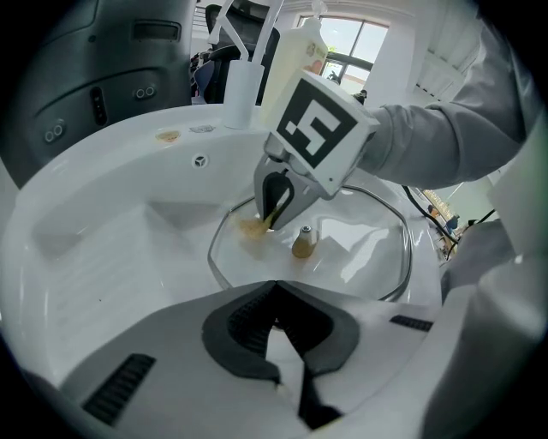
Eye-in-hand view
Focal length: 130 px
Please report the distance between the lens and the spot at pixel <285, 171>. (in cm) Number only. 15.7
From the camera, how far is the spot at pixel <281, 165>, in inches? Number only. 6.1
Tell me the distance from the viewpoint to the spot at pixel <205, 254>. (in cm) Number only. 18.8
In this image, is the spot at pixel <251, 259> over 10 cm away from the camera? Yes.
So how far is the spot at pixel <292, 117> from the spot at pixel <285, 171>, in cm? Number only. 7.6
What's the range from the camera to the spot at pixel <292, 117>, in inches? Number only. 3.2
